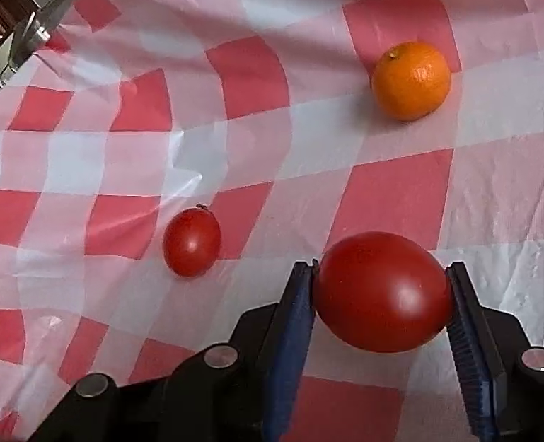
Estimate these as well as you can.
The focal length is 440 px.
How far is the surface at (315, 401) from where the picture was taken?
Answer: 15.5 centimeters, roughly.
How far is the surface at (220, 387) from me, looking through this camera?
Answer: 7.7 centimeters.
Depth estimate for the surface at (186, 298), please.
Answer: Roughly 25.0 centimeters from the viewpoint.
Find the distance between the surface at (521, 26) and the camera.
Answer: Around 18.1 centimeters.
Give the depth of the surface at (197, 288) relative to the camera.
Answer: Looks like 24.9 centimeters.
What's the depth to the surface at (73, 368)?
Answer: 29.7 centimeters.
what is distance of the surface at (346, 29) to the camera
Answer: 23.0 centimeters, roughly.
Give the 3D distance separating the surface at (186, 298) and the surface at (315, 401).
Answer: I get 11.8 centimeters.
